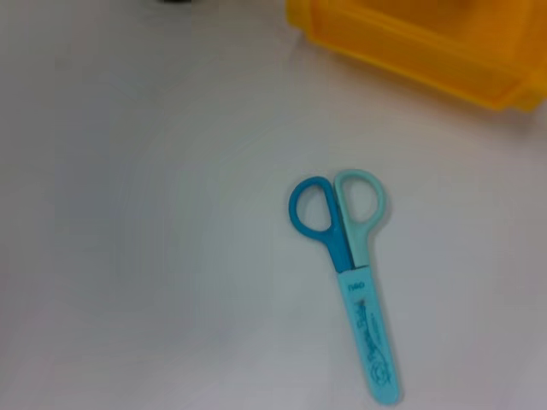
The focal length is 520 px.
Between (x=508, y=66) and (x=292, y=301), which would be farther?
(x=292, y=301)

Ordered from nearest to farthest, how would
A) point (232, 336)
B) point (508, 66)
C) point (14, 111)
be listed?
point (508, 66)
point (232, 336)
point (14, 111)

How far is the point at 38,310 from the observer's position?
0.285 meters

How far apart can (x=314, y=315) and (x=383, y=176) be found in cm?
8.6

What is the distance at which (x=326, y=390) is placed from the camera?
0.877 feet

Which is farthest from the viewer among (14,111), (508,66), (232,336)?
(14,111)

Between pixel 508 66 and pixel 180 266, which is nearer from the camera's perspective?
pixel 508 66

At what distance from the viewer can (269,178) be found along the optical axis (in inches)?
11.57

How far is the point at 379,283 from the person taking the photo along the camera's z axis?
10.94 inches

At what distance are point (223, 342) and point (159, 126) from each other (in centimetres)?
12.9

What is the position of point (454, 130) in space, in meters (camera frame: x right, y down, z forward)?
(0.099, -0.043, 0.294)

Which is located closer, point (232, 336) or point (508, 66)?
point (508, 66)

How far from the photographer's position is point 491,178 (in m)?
0.287

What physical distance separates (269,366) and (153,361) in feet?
0.202

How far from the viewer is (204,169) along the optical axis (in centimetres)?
29.7

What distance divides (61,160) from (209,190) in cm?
9.0

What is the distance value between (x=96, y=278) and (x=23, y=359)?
0.056 m

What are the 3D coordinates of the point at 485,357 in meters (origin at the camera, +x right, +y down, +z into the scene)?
(0.105, 0.077, 0.267)

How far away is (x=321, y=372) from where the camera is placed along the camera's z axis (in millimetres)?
269

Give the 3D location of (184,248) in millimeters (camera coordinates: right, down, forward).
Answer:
(-53, 23, 288)

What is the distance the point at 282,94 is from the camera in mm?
305

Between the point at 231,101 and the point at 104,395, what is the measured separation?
176mm

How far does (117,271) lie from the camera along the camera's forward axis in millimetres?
287
